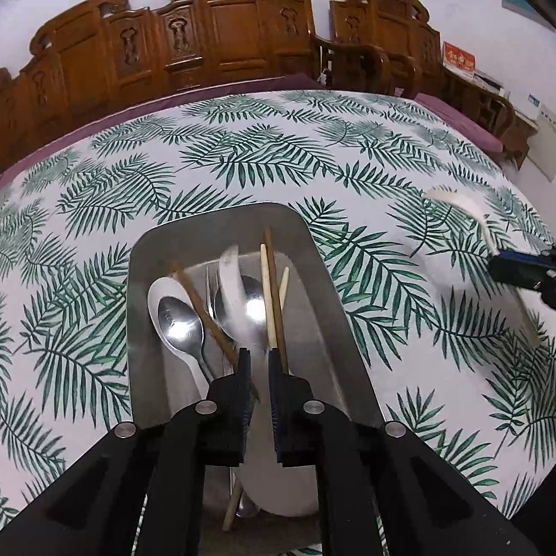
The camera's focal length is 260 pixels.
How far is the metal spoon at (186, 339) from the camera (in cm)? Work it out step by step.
Real span ~ 2.5 cm
Edge pixels: (177, 349), (202, 324)
Span in the image = sqrt((202 - 177)**2 + (349 - 324)**2) = 35 px
Distance = focal length * real span / span in the image = 260 * 2.5 / 35 = 18.6 cm
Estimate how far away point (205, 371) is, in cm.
17.5
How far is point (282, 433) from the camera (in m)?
0.07
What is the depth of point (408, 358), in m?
0.17
